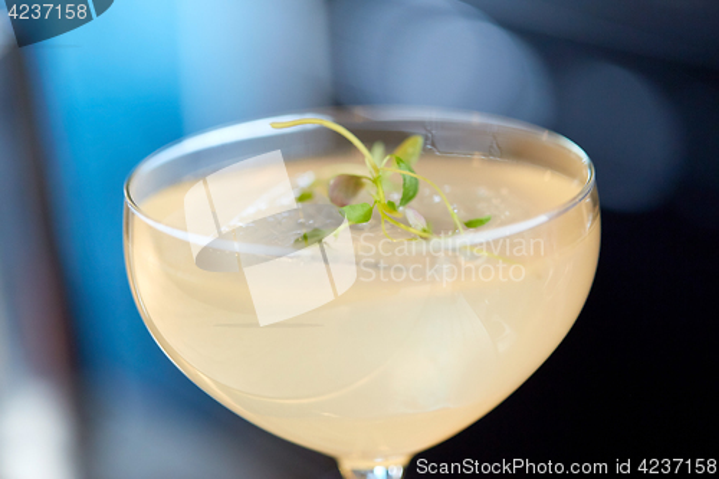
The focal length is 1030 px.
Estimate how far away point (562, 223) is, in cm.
17.6
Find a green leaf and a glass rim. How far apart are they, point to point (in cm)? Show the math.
Green leaf: at (407, 181), depth ~ 19.4 cm
Glass rim: at (365, 114), depth ~ 23.6 cm
Offset in the image plane ~ 1.9 cm
Depth offset = 23.6 - 19.4 = 4.2 cm
Total distance = sqrt(offset in the image plane**2 + depth offset**2) = sqrt(1.9**2 + 4.2**2) = 4.6 cm
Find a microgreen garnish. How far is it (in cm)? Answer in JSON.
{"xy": [383, 184], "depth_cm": 20.7}
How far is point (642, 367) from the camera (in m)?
0.29
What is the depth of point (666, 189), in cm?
27.2
